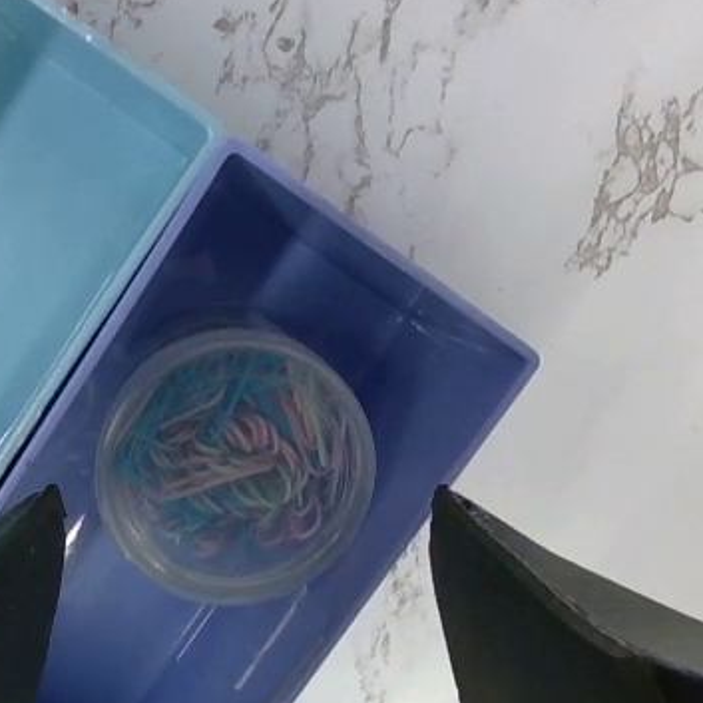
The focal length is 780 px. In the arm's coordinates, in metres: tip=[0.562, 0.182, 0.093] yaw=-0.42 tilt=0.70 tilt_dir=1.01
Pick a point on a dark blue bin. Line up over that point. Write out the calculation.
Dark blue bin: at (164, 686)
Where the gripper would land: (230, 472)
Gap right in the image ≈ -0.017 m
Gap up in the image ≈ -0.072 m
Image right, in the arm's axes = (cos(yaw), sin(yaw)) = (cos(-0.42), sin(-0.42)) = (0.913, -0.408)
Image up, in the arm's axes = (-sin(yaw), cos(yaw)) = (0.408, 0.913)
Move = gap right × image right + gap up × image up = -0.017 × (0.913, -0.408) + (-0.072) × (0.408, 0.913) = (-0.045, -0.059) m
Target = tip + move = (0.562, 0.182) + (-0.045, -0.059) = (0.517, 0.123) m
Length of the move = √((-0.045)² + (-0.059)²) = 0.074 m
Lined up before moving (within 0.02 m)? 0.074 ≥ 0.02, so no
